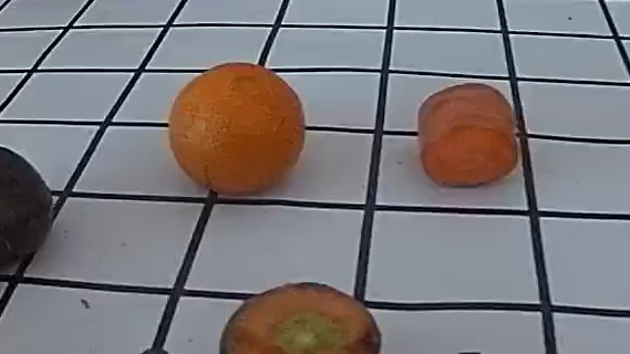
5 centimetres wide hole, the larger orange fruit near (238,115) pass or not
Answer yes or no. yes
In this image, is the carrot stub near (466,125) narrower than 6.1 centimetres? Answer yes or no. yes
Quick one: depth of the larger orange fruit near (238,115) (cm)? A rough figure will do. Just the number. 23
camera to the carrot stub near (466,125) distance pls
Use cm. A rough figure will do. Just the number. 23
